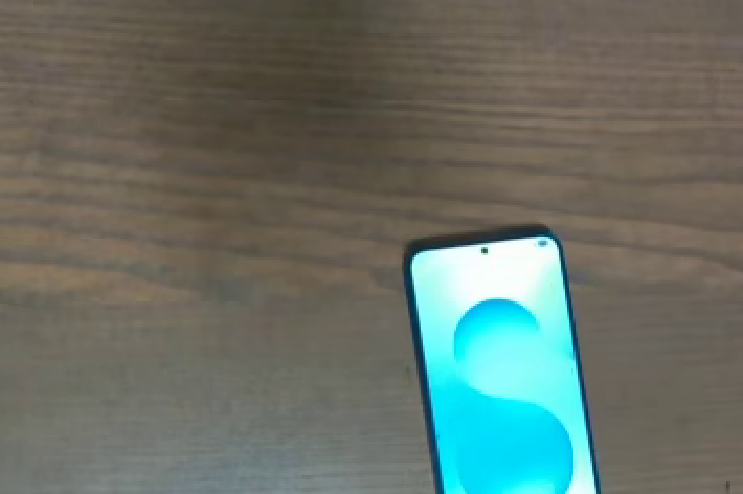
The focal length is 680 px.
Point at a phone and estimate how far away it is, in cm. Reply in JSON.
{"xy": [484, 279], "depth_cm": 31.3}
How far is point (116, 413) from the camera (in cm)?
30.0
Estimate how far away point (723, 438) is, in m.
0.331
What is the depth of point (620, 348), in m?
0.327
